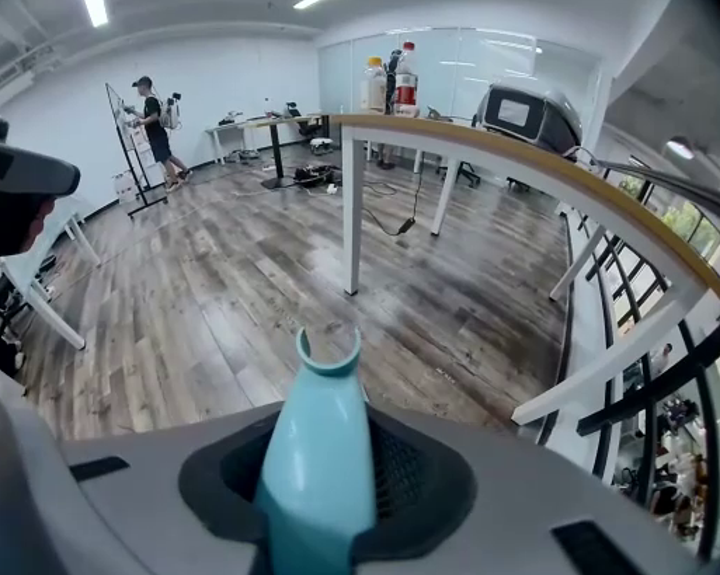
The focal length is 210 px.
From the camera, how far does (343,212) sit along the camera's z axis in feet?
5.85

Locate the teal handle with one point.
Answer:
[319,432]

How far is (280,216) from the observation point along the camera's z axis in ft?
5.56

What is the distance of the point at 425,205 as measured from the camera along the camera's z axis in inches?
79.85

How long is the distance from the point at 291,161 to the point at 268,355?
3.61 metres

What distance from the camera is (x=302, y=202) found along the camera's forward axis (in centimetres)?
192.8

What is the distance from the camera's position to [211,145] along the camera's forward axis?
11.038 feet

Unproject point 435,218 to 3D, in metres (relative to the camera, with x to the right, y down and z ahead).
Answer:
(0.557, -0.506, 1.503)

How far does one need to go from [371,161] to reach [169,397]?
392.3cm

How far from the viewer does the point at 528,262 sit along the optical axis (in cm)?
145.4

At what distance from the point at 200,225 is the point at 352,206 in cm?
169.4

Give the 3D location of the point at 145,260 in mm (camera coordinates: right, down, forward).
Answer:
(-1717, -249, 1216)

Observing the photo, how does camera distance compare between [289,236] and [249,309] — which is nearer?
[249,309]

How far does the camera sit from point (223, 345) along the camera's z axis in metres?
0.80

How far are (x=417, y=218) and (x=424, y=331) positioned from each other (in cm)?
118.3

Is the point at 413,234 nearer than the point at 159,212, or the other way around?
the point at 413,234

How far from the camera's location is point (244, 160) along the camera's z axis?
3.54 metres
